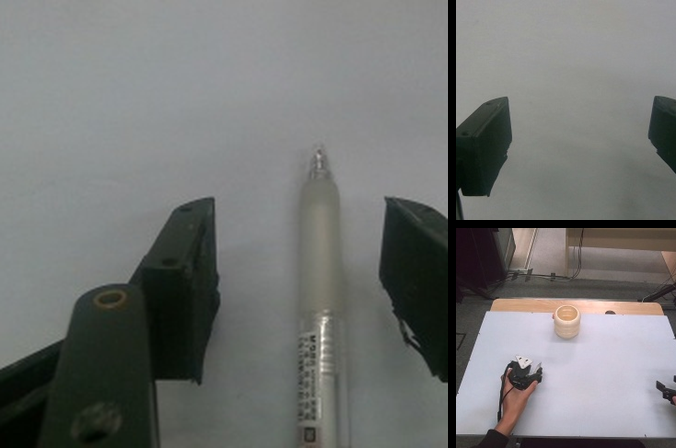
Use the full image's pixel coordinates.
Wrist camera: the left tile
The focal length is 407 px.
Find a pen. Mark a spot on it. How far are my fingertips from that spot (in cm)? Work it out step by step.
Where the fingertips would meet: pixel (295, 231), depth: about 11.2 cm
Pen: pixel (322, 309), depth: about 10.1 cm
Forward = object depth - fingertip depth = 10.1 - 11.2 = -1.1 cm
Right of the fingertips: about 0.6 cm
Down from the fingertips: about 1.9 cm
Distance = sqrt(forward^2 + right^2 + down^2) = sqrt((-1.1)^2 + 0.6^2 + 1.9^2) = 2.3 cm
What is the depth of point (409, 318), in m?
0.09
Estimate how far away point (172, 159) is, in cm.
13.4
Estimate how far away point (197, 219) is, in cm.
8.6
